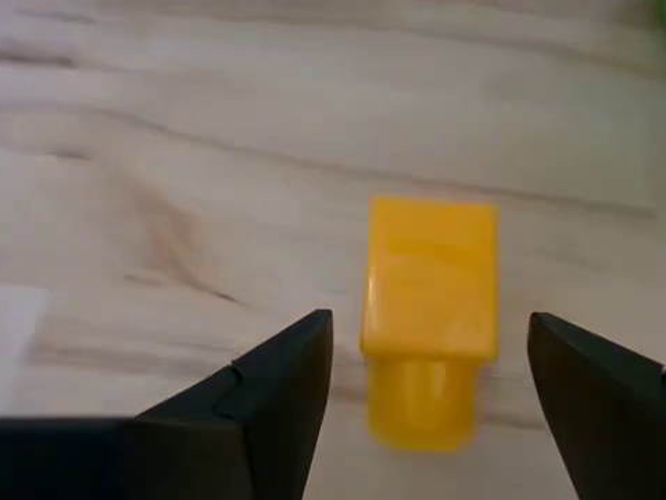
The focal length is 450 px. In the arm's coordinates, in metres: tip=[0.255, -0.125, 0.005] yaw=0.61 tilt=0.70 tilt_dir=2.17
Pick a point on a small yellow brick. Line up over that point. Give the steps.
Small yellow brick: pixel (429, 313)
Going straight down, the gripper lands at: (434, 327)
Gap right in the picture ~ -0.001 m
Gap up in the picture ~ 0.003 m
Picture right, in the arm's axes = (cos(yaw), sin(yaw)) = (cos(0.61), sin(0.61)) = (0.820, 0.573)
Picture up, in the arm's axes = (-sin(yaw), cos(yaw)) = (-0.573, 0.820)
Move = gap right * picture right + gap up * picture up = -0.001 * (0.820, 0.573) + 0.003 * (-0.573, 0.820) = (-0.003, 0.002) m
New position = tip + move = (0.255, -0.125) + (-0.003, 0.002) = (0.252, -0.123) m
Length of the move = sqrt((-0.003)**2 + 0.002**2) = 0.004 m
Lined up to begin with (within 0.02 m)? 0.004 < 0.02, so yes
